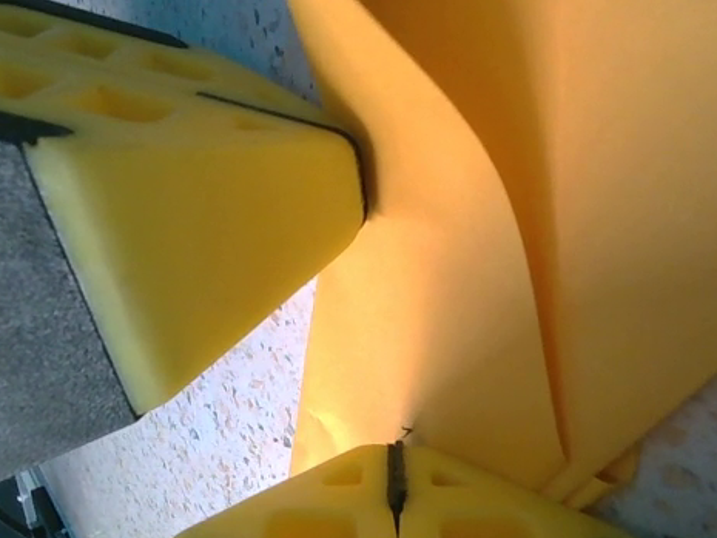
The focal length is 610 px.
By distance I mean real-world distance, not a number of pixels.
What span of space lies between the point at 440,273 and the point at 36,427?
5.2 cm

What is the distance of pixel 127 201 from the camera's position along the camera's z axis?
0.061 metres

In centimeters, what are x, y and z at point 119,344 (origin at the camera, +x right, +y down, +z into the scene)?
(-2.6, 0.8, 6.8)

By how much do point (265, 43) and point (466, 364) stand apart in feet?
0.207

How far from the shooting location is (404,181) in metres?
0.078

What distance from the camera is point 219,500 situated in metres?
0.176

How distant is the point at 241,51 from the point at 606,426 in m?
0.086

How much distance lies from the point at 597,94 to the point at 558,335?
0.084 feet

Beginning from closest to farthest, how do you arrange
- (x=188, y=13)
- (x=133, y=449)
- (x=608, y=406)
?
(x=608, y=406), (x=188, y=13), (x=133, y=449)

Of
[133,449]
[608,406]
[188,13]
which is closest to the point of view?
[608,406]

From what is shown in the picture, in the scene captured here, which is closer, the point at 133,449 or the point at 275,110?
the point at 275,110

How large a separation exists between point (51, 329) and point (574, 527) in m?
0.060

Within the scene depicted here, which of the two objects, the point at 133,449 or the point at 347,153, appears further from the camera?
the point at 133,449

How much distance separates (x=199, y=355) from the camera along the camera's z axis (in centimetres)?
7.3

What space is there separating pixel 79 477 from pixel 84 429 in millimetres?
347

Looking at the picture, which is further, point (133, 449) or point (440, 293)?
point (133, 449)

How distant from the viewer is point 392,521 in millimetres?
68

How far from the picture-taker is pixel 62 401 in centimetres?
7.2

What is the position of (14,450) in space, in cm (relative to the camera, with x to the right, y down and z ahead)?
(-4.1, 2.2, 7.5)

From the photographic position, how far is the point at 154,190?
6.3cm

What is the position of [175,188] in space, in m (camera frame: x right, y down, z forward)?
(-0.019, -0.008, 0.064)

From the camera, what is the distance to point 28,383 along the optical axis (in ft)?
0.230

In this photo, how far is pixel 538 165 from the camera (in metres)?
0.062
